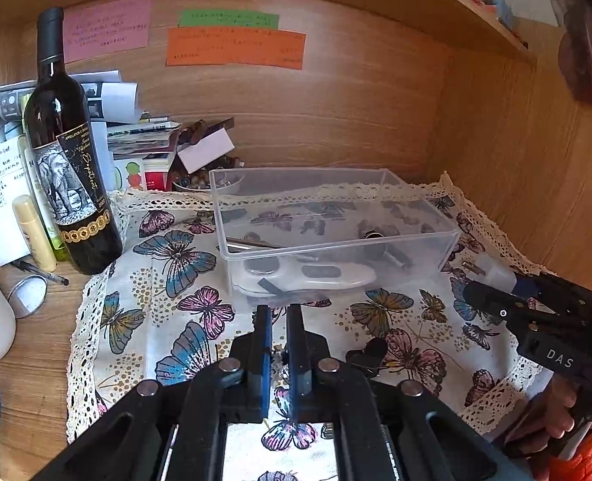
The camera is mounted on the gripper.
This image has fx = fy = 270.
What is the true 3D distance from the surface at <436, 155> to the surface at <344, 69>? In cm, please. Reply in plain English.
Around 27.4 cm, point to point.
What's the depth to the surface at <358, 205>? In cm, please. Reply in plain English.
Roughly 42.3 cm.
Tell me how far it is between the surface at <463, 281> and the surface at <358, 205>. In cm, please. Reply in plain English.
20.4 cm or so.
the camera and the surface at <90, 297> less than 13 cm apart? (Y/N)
N.
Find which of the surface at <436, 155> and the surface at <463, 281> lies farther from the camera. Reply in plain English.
The surface at <436, 155> is farther.
